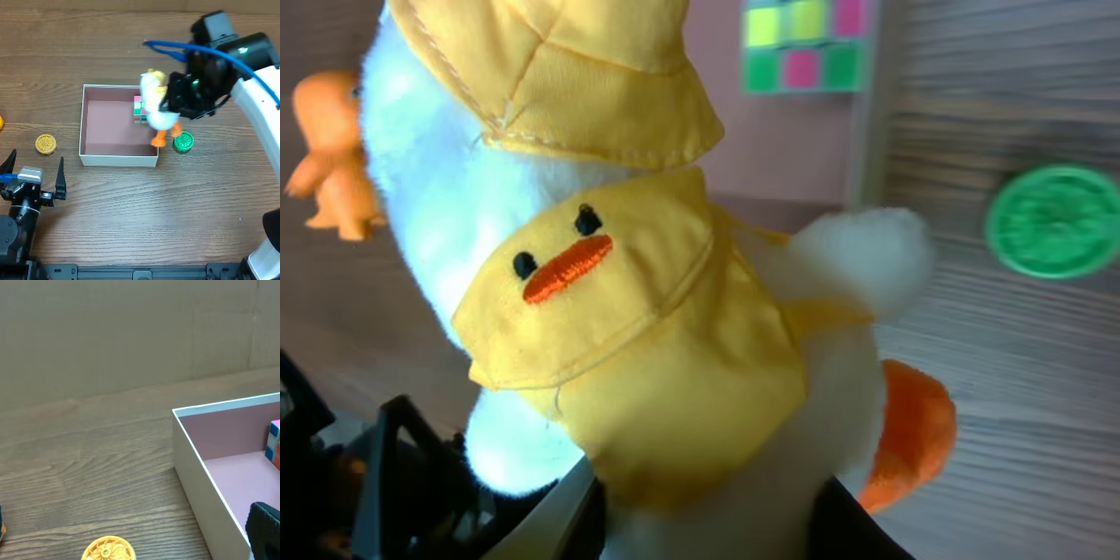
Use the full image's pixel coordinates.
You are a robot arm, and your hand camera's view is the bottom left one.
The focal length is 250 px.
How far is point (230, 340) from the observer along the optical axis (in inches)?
23.69

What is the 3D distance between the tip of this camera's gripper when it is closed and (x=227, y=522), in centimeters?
12.2

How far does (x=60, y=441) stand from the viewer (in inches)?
17.65

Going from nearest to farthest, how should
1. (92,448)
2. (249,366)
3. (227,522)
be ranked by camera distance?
(227,522) < (92,448) < (249,366)

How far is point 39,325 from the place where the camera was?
1.675 ft

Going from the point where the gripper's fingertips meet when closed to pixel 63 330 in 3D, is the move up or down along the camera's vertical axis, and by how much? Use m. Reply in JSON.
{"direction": "up", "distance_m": 0.222}

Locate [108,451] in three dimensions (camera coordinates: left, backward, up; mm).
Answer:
(52, -410, -51)

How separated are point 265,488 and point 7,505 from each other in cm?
33.0

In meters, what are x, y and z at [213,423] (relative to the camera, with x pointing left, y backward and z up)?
(-0.093, -0.329, -0.005)

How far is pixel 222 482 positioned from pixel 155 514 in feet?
0.319

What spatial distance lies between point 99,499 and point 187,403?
28.5 centimetres

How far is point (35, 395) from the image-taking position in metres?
0.584

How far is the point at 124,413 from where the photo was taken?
0.516 meters

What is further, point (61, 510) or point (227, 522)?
point (61, 510)

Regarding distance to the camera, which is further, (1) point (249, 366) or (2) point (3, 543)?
(1) point (249, 366)

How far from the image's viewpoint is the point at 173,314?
0.548 metres

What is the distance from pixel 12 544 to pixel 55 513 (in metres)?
0.057

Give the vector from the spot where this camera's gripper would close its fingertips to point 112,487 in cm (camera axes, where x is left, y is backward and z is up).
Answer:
(3.1, -24.3, -5.7)

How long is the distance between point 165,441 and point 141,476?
0.089 meters

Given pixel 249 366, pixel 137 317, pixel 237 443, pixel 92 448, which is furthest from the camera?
pixel 249 366

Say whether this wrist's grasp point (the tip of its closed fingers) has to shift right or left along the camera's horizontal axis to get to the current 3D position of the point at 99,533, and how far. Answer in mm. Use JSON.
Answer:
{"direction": "left", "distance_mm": 39}

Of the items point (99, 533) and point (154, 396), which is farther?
point (154, 396)

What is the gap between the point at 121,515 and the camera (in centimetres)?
29.8

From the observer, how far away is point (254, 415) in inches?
13.21

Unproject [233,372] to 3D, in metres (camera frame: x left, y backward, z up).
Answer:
(-0.233, -0.643, 0.117)

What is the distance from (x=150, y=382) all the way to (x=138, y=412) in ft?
0.436

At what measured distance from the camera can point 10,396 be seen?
0.574m
